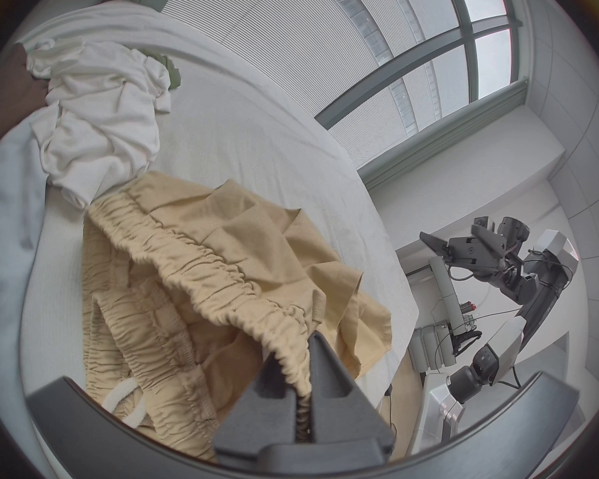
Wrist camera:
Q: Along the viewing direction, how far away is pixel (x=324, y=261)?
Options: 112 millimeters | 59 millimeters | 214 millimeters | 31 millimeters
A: 214 millimeters
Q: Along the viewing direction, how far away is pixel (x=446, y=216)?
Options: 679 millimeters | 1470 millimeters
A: 1470 millimeters
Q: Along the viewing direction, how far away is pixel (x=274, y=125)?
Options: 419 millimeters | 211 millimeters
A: 419 millimeters
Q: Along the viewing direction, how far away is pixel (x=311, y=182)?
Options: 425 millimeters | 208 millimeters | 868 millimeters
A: 425 millimeters
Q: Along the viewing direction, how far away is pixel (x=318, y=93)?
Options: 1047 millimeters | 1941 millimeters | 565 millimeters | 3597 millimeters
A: 1047 millimeters
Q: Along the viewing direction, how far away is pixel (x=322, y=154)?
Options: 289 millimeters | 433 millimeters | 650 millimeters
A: 650 millimeters
